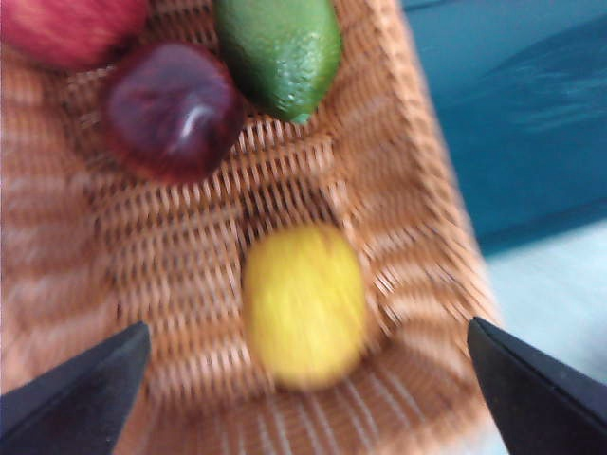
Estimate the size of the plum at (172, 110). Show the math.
Physical size ≈ 5.8 cm
Opposite edges: (123, 165), (219, 61)
Size in pixels = √((219 - 123)² + (165 - 61)²) = 142 px
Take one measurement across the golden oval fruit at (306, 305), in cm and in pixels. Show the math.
Physical size ≈ 5.5 cm
Opposite edges: (242, 314), (366, 298)
Size in pixels = √((366 - 242)² + (314 - 298)²) = 125 px
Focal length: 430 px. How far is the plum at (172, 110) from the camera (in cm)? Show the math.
Depth = focal length · physical size / size in pixels = 430 · 5.8 / 142 = 17.6 cm
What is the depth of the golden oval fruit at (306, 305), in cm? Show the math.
Depth = focal length · physical size / size in pixels = 430 · 5.5 / 125 = 18.9 cm
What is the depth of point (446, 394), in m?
0.186
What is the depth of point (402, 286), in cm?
21.3
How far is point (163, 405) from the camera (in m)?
0.210
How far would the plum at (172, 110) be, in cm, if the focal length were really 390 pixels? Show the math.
Depth = focal length · physical size / size in pixels = 390 · 5.8 / 142 = 15.9 cm
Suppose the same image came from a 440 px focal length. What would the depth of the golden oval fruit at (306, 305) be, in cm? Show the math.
Depth = focal length · physical size / size in pixels = 440 · 5.5 / 125 = 19.4 cm
